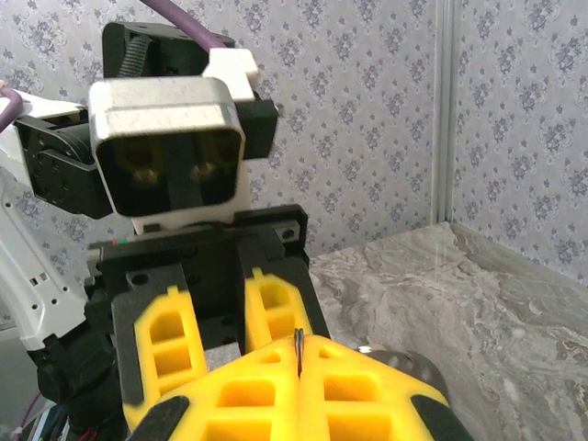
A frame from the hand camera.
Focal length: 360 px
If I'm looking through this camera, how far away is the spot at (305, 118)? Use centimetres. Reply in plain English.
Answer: Along the camera's viewing axis, the spot at (305, 118) is 74.7cm out.
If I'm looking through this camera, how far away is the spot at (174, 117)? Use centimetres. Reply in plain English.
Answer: Along the camera's viewing axis, the spot at (174, 117) is 10.3cm out.
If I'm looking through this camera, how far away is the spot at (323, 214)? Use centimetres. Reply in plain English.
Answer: Along the camera's viewing axis, the spot at (323, 214) is 83.6cm out.
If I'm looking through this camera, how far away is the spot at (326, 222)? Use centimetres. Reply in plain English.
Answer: Along the camera's viewing axis, the spot at (326, 222) is 84.6cm out.
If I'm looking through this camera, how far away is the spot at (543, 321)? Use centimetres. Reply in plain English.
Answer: Along the camera's viewing axis, the spot at (543, 321) is 53.2cm out.
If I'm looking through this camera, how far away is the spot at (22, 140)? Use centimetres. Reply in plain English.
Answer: Along the camera's viewing axis, the spot at (22, 140) is 23.9cm out.
